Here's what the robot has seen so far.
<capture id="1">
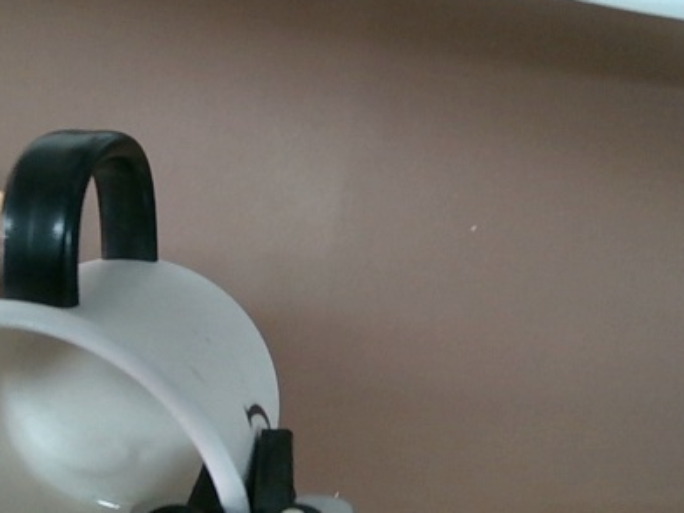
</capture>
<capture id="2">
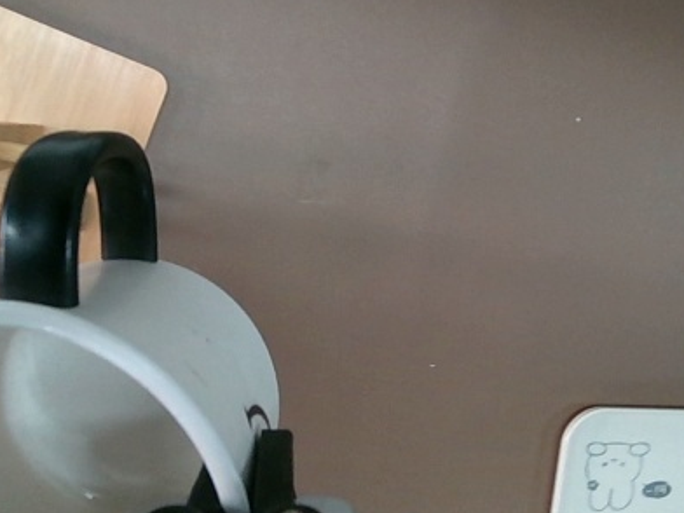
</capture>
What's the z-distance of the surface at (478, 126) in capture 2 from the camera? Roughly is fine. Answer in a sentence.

Measured from the camera, the surface at (478, 126) in capture 2 is 53 centimeters away.

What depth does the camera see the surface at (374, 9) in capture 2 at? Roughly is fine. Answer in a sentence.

The surface at (374, 9) in capture 2 has a depth from the camera of 49 centimeters.

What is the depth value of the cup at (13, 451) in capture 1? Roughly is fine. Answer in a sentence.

In camera coordinates, the cup at (13, 451) in capture 1 has a depth of 18 centimeters.

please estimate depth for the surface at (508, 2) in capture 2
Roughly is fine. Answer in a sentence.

The camera depth at the surface at (508, 2) in capture 2 is 52 centimeters.

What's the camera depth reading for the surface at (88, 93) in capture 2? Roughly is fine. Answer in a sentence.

From the look of it, the surface at (88, 93) in capture 2 is 45 centimeters from the camera.

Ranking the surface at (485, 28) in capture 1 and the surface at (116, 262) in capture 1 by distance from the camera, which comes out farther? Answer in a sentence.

Of the surface at (485, 28) in capture 1 and the surface at (116, 262) in capture 1, the camera is farther from the surface at (485, 28) in capture 1.

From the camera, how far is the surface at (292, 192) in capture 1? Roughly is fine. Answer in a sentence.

Looking through the camera, the surface at (292, 192) in capture 1 is about 51 centimeters away.

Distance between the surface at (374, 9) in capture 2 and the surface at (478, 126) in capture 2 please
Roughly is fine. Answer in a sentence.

The segment joining the surface at (374, 9) in capture 2 and the surface at (478, 126) in capture 2 has a length of 12 centimeters.

